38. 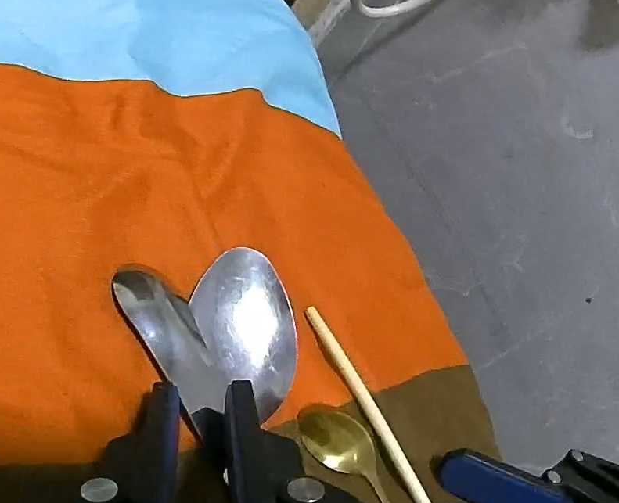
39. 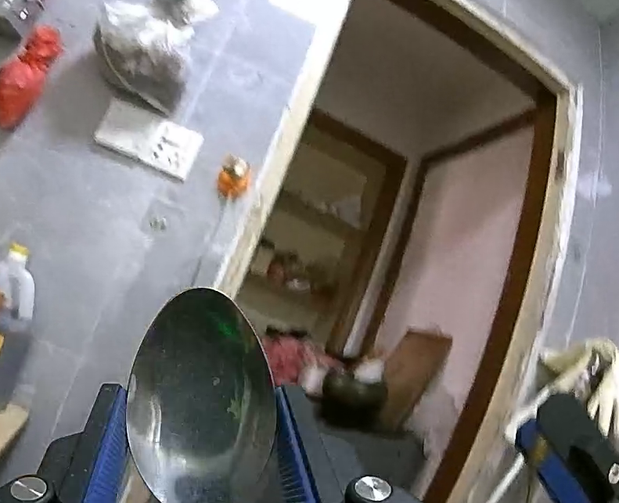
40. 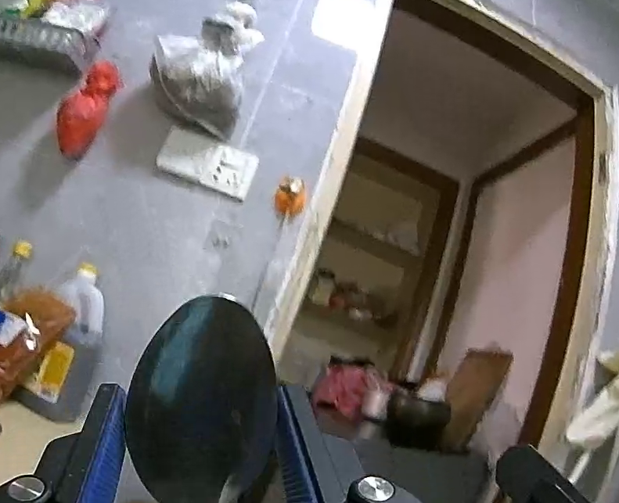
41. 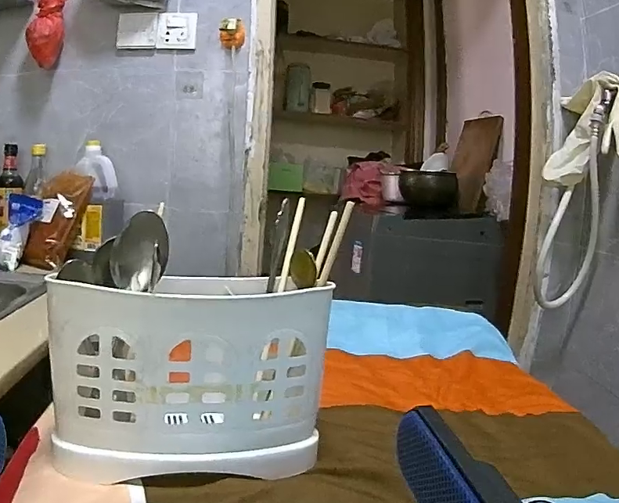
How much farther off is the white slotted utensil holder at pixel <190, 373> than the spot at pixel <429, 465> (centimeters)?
17.0 cm
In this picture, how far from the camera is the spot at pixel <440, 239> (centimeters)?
146.1 cm
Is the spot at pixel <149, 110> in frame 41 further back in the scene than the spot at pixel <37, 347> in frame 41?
yes
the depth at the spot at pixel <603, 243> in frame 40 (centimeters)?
106.3 cm
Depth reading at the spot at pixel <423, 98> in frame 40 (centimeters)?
223.1 cm
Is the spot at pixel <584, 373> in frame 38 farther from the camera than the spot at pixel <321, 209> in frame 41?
no
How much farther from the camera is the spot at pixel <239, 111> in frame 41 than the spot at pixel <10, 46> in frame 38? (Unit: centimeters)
82.5 cm
